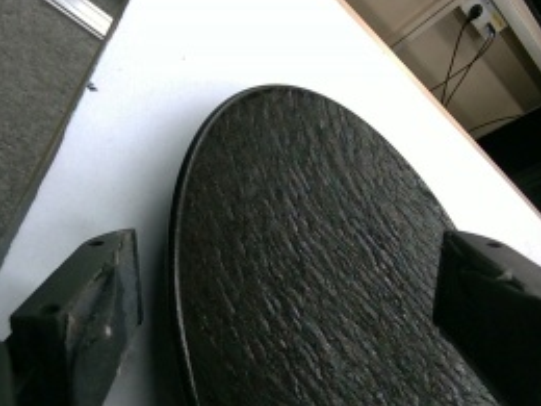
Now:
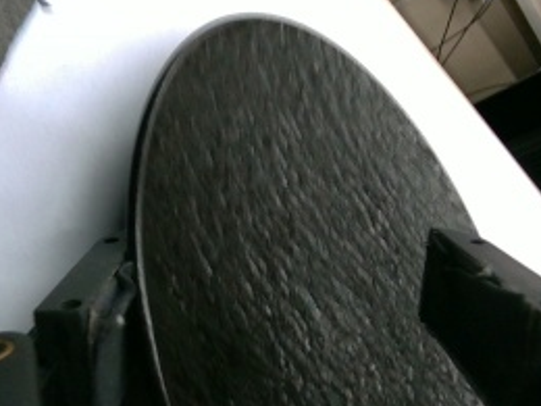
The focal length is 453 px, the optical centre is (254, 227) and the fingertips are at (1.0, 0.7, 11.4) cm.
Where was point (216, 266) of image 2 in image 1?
[238, 305]
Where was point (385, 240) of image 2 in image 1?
[390, 278]
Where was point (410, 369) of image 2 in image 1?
[416, 398]
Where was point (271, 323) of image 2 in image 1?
[286, 355]
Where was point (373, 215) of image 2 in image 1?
[377, 255]
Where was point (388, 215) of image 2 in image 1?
[391, 254]
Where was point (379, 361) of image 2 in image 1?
[386, 390]
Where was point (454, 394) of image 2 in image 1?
out of view
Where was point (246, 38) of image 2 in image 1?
[259, 107]
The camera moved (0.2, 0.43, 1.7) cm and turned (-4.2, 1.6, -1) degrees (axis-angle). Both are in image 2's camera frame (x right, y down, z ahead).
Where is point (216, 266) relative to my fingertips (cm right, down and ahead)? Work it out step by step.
Same point in image 1: (238, 305)
Lens distortion: small
Corrected for the turn = (238, 305) rotated by (4.2, -1.6, 1) degrees = (224, 271)
Parallax in x = 224 − 216 = 8 px, too small to triangulate
Depth ≈ 9.7 cm
Right of the camera = (x − centre x) × depth / focal length = (216 − 254) × 9.7 / 453 = -0.8 cm
Down from the camera = (y − centre y) × depth / focal length = (266 − 227) × 9.7 / 453 = 0.8 cm
Offset = (right, down, depth) − fingertips = (-0.8, 0.8, 9.7) − (1.0, 0.7, 11.4) = (-1.8, 0.1, -1.7) cm
Between the fingers? yes
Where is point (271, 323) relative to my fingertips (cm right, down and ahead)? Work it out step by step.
Same point in image 1: (286, 355)
Lens distortion: small
Corrected for the turn = (286, 355) rotated by (4.2, -1.6, 1) degrees = (271, 320)
Parallax in y = 320 − 323 = -3 px, too small to triangulate
Depth ≈ 10.6 cm
Right of the camera = (x − centre x) × depth / focal length = (271 − 254) × 10.6 / 453 = 0.4 cm
Down from the camera = (y − centre y) × depth / focal length = (323 − 227) × 10.6 / 453 = 2.2 cm
Offset = (right, down, depth) − fingertips = (0.4, 2.2, 10.6) − (1.0, 0.7, 11.4) = (-0.6, 1.5, -0.8) cm
Between the fingers? maybe
